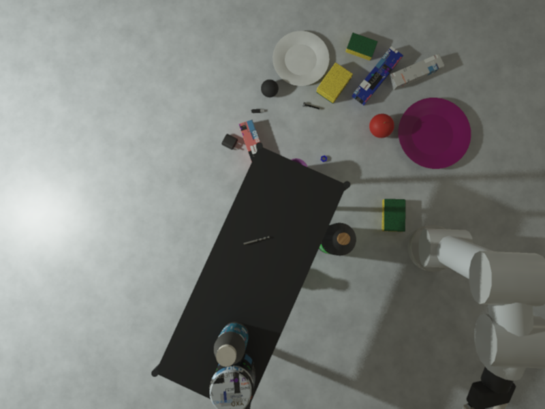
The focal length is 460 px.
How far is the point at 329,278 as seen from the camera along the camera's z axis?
144.8 centimetres

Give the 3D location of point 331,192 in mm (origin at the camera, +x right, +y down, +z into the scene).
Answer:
(113, -23, 886)

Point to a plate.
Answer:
[434,133]

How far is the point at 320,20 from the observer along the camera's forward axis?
152.0cm

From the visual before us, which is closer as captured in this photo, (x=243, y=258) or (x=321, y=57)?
(x=243, y=258)

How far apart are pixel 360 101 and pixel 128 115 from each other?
0.750m

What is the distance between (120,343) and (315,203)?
89.2cm

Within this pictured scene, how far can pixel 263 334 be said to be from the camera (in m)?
0.865

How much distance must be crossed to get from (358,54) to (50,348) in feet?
4.408

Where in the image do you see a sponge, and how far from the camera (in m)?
(394, 215), 1.431 m

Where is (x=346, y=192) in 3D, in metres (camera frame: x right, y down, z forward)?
(0.235, -0.038, 1.471)

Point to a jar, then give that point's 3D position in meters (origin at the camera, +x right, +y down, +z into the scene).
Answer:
(234, 384), at (-0.061, 0.285, 0.732)

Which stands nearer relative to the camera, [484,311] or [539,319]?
[539,319]

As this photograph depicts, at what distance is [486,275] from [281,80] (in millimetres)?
885

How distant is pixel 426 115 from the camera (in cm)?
148.7

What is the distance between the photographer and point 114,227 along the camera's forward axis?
57.72 inches

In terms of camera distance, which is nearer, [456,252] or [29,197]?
[456,252]

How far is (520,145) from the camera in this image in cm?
148.0

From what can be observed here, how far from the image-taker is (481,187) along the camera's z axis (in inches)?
57.86

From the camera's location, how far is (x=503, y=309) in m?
0.946
